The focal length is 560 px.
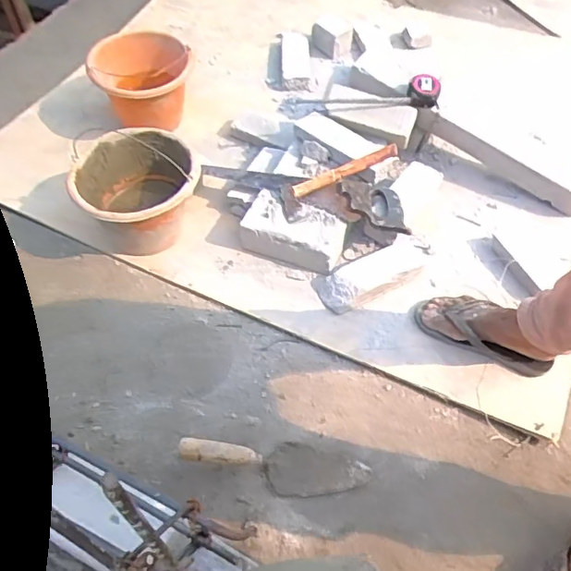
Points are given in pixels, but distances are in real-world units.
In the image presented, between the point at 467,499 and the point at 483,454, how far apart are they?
3.52 inches

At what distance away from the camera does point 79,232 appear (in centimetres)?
127.6

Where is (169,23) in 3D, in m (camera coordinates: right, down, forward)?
(-0.389, -0.878, 1.866)

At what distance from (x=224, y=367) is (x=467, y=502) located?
1.578 ft

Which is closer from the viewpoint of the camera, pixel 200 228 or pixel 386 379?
pixel 386 379

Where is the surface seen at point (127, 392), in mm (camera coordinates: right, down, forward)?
(-289, 196, 1023)

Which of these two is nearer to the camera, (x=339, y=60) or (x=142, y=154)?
(x=142, y=154)

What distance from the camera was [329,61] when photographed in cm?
169.8

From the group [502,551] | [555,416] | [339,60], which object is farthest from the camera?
[339,60]

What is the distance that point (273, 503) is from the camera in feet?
2.954

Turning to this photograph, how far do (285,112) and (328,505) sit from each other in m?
1.067

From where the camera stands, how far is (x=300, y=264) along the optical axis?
117.9cm

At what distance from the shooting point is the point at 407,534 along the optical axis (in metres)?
0.878

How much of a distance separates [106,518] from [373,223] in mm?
786

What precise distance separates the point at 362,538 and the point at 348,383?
26.3cm

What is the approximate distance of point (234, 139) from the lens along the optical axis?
146.8 centimetres

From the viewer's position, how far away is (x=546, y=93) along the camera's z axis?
160.7 cm

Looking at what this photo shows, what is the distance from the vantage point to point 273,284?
117.0 centimetres

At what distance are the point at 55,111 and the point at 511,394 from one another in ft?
4.567

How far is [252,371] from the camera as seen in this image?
3.459 ft

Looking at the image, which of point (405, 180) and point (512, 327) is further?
point (405, 180)

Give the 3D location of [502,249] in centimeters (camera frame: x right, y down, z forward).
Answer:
(45.7, -7.7, 117.4)

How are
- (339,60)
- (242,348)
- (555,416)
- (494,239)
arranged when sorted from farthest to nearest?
(339,60)
(494,239)
(242,348)
(555,416)
